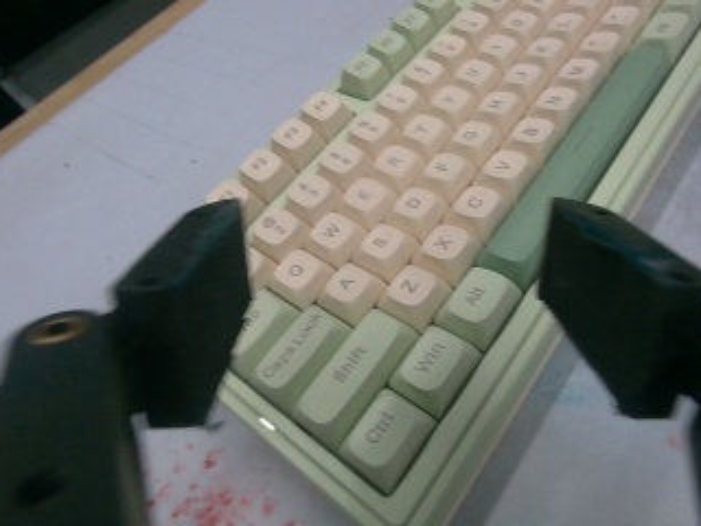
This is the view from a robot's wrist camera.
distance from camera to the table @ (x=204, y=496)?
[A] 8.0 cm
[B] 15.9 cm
B

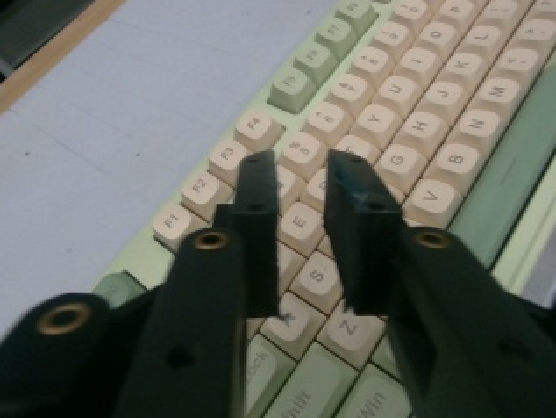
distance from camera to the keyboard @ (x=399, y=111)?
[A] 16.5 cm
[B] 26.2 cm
A

